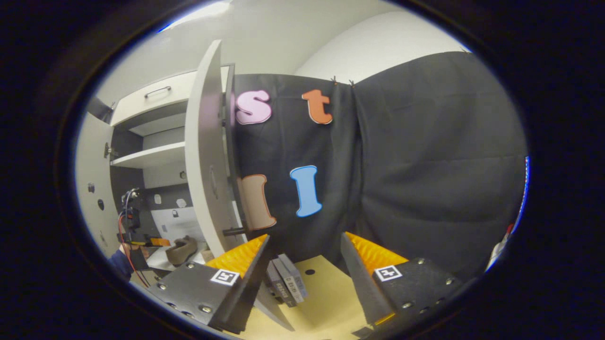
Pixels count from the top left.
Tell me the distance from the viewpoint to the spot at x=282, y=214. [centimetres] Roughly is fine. 72 centimetres, roughly.
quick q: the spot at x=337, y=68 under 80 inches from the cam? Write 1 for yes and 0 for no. 1
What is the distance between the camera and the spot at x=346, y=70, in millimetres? Somewhere near 1263 millimetres.
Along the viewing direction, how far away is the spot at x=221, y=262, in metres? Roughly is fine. It's about 0.08 metres away.
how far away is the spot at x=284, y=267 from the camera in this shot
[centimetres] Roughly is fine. Around 44 centimetres.
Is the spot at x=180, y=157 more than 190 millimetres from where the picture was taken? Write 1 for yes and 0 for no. 1
